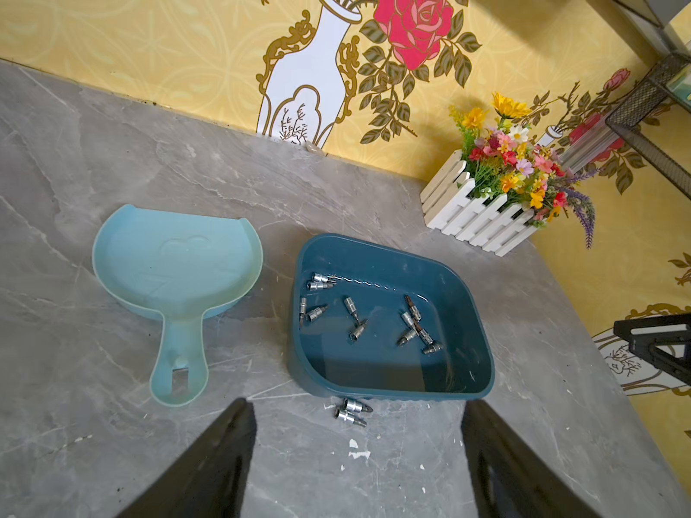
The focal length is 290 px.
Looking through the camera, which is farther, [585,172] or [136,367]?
[585,172]

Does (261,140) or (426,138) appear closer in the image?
(261,140)

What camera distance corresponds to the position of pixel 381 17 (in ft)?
1.345

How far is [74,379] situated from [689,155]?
3.163 feet

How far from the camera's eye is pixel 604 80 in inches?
22.16

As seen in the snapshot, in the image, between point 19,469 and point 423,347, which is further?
point 423,347

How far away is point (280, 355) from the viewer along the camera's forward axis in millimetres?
307

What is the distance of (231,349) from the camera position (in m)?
0.289

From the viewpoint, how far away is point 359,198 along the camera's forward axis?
0.515m

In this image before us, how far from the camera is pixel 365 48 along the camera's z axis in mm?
439

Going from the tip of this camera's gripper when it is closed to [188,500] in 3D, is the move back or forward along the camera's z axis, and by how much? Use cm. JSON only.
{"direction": "back", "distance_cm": 3.1}

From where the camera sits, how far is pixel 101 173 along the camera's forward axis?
0.328 metres

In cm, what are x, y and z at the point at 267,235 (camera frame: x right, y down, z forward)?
(-10.1, -2.9, 38.2)

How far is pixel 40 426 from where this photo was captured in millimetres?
211

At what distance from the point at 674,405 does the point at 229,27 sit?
98.1cm

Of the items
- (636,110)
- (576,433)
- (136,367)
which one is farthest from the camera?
(636,110)

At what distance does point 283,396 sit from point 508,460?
0.829 ft

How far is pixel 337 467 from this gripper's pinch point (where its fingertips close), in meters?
0.223

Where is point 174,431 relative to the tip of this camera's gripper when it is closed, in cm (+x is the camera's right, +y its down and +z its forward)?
(-14.0, 8.2, 14.3)

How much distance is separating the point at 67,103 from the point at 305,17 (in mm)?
315

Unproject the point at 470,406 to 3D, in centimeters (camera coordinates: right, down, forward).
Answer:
(3.9, 4.3, 9.1)

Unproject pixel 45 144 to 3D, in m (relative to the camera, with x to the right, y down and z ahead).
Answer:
(-0.322, -0.115, 0.318)

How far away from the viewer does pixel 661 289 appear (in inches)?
22.35

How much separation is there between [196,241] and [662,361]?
457 millimetres

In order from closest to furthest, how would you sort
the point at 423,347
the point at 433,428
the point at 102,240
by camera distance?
the point at 102,240 → the point at 433,428 → the point at 423,347

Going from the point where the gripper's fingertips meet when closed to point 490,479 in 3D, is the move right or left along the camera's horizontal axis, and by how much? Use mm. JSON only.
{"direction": "right", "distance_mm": 37}

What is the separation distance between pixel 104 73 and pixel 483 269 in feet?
2.213
